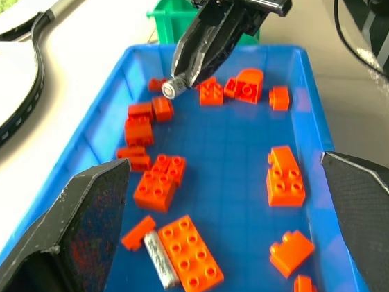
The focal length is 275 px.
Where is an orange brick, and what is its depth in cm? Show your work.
Location: (191, 252)
Endpoints: (170, 223), (208, 289)
Size in the image = sqrt((208 - 170)^2 + (289 - 223)^2) = 76 px
Actual size: about 6.2 cm
Depth = focal length * actual size / size in the image = 275 * 6.2 / 76 = 22.4 cm
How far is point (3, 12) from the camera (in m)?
0.598
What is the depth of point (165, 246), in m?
0.225
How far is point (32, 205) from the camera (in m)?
0.199
